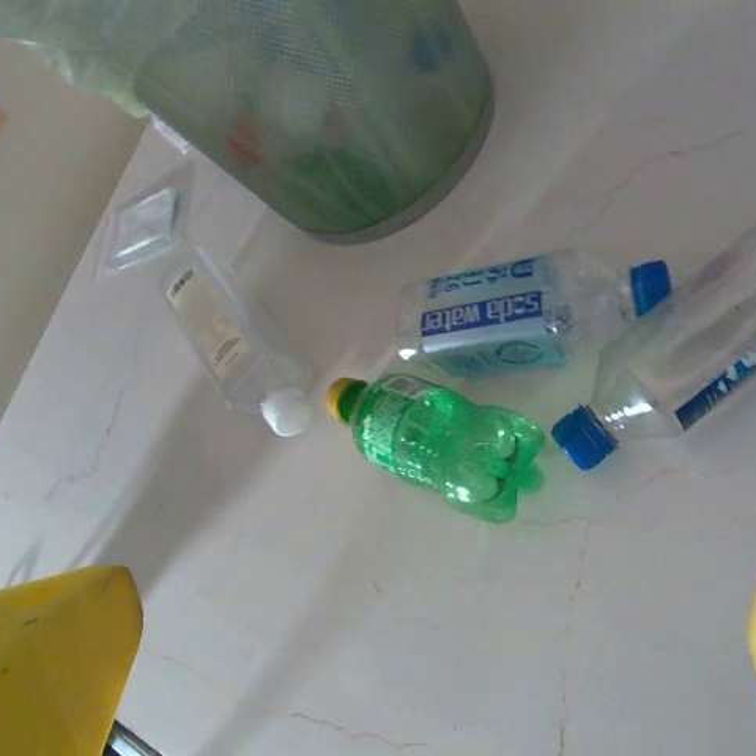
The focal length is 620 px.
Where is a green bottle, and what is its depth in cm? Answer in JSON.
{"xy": [455, 448], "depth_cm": 33.0}
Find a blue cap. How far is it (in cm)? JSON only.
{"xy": [581, 437], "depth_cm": 31.8}
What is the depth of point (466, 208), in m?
0.468
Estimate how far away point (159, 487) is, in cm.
51.6
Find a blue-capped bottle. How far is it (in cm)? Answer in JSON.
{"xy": [522, 314], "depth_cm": 34.4}
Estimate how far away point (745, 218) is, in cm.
36.2
